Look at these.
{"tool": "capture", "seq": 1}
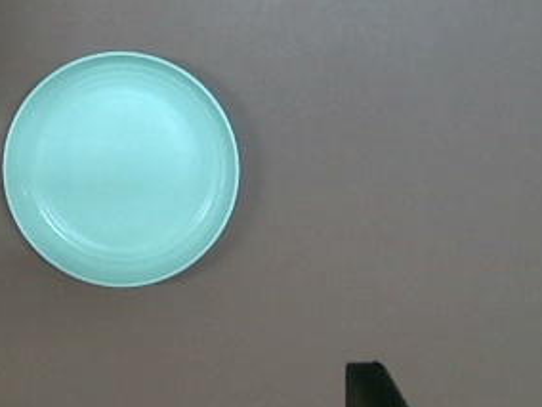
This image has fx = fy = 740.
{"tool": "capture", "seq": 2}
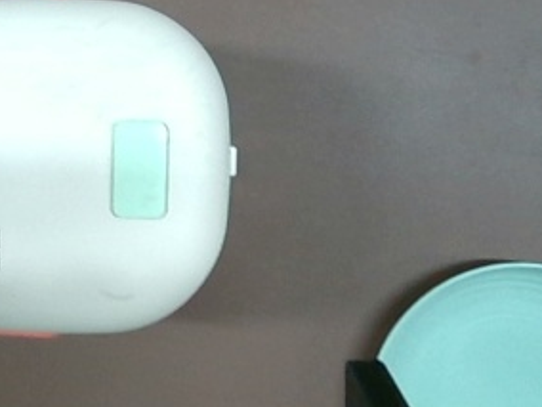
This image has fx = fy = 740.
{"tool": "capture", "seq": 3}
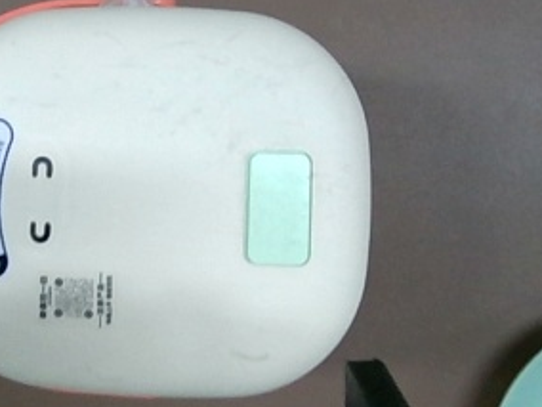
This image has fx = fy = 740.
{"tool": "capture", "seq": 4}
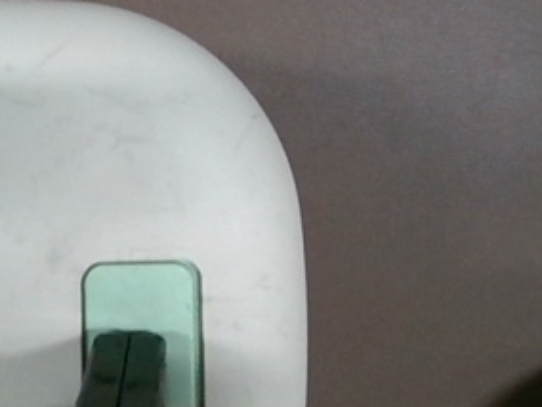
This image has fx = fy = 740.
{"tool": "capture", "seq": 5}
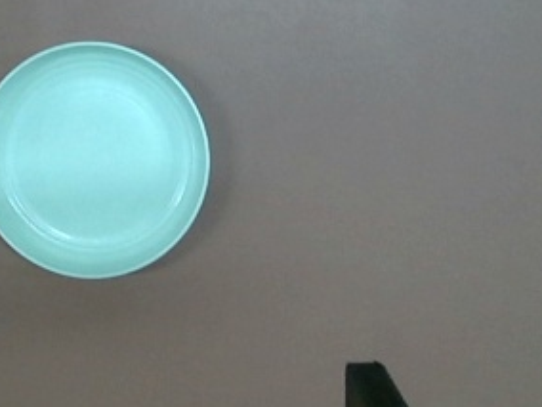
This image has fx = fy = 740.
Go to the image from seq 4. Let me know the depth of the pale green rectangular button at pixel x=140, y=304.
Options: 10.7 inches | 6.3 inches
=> 6.3 inches
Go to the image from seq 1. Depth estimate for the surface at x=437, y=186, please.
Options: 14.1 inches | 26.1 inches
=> 26.1 inches
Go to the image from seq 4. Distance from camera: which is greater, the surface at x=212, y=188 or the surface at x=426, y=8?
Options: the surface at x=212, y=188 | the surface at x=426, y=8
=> the surface at x=426, y=8
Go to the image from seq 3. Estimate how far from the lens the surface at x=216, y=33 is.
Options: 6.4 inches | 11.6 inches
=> 11.6 inches
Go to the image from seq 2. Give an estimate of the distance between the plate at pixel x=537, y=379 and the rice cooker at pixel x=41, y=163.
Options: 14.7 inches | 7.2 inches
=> 14.7 inches
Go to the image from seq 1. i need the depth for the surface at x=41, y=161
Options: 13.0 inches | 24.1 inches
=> 24.1 inches
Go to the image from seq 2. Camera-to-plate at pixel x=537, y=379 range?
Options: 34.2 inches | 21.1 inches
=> 21.1 inches
